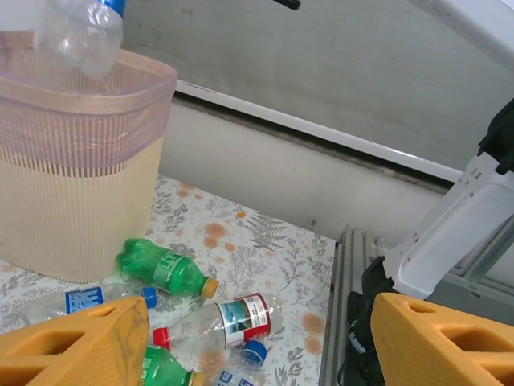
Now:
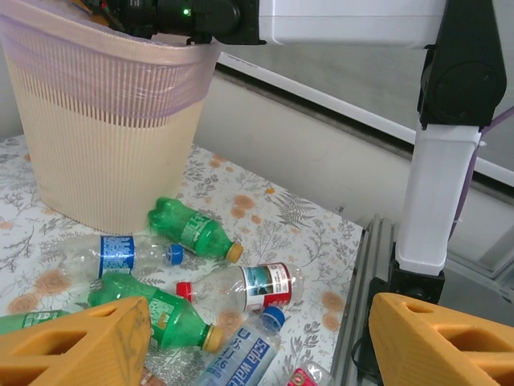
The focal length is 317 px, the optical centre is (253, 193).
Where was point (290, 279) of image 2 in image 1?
[267, 310]
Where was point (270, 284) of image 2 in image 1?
[248, 318]
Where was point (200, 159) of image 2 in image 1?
[167, 190]
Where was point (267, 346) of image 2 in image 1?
[251, 385]
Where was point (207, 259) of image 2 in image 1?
[183, 297]
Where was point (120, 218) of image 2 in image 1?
[87, 267]
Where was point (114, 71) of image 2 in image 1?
[62, 125]
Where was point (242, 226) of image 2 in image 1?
[216, 256]
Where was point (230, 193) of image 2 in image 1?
[201, 222]
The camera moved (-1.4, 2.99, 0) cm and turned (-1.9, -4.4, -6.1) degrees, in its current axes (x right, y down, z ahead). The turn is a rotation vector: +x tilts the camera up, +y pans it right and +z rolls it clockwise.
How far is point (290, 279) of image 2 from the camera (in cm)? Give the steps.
Same point in image 1: (267, 310)
Lens distortion: small
Without the rotation = (267, 310) rotated by (1.9, 4.4, 6.1) degrees = (279, 301)
Disparity in y = 301 - 279 = 22 px
Pixels from centre = 301 - 193 = 108 px
Depth = (focal length * move down - pixels from centre * move ahead) / disparity = (317 * 2.99 - 108 * 0) / 22 = (947.83 - 0) / 22 = 947.83 / 22 = 43.1 cm
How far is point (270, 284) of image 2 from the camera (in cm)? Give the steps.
Same point in image 1: (248, 318)
Lens distortion: small
Without the rotation = (248, 318) rotated by (1.9, 4.4, 6.1) degrees = (260, 306)
Disparity in y = 306 - 284 = 22 px
Pixels from centre = 306 - 193 = 113 px
Depth = (focal length * move down - pixels from centre * move ahead) / disparity = (317 * 2.99 - 113 * 0) / 22 = (947.83 - 0) / 22 = 947.83 / 22 = 43.1 cm
